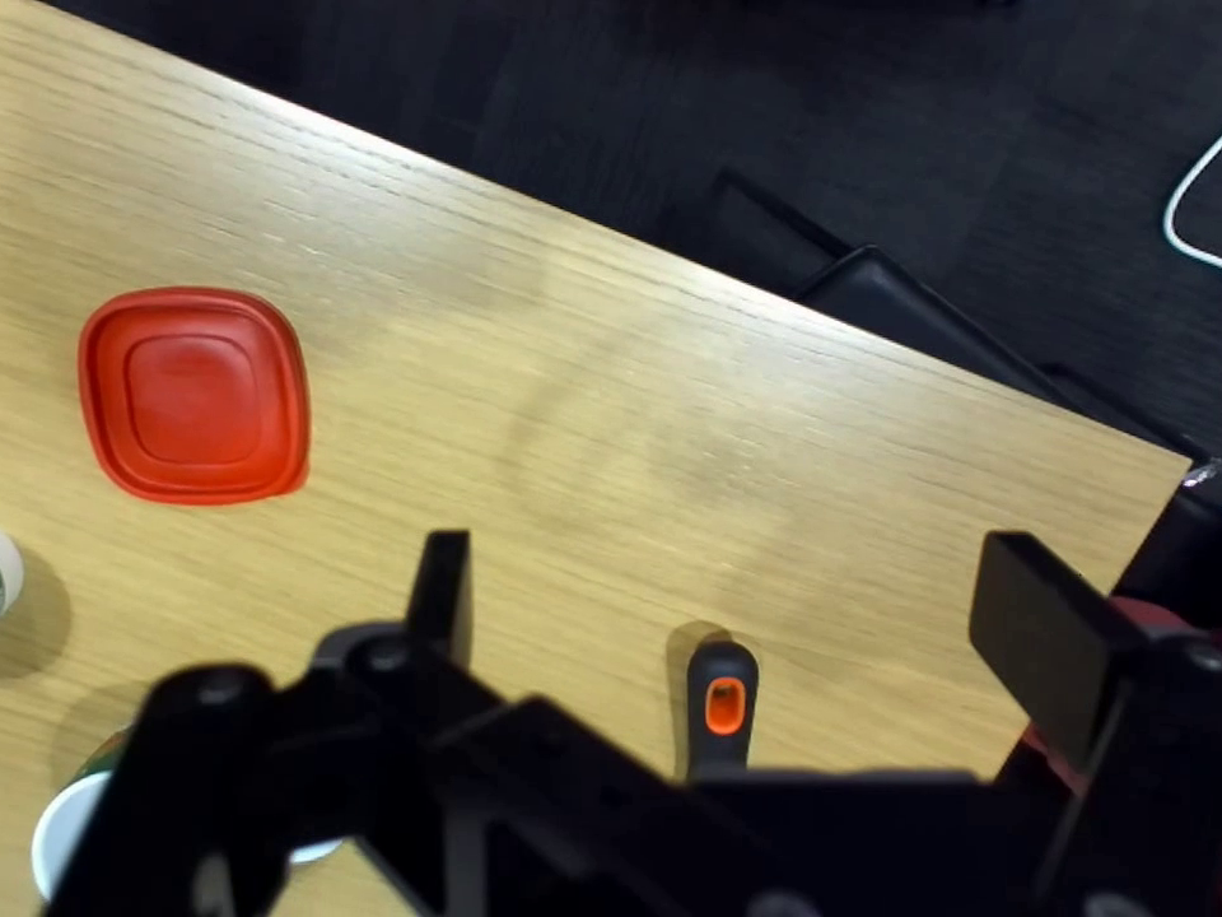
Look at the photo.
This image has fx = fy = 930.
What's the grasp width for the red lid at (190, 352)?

about 4.6 in

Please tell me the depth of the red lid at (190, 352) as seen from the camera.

about 18.8 in

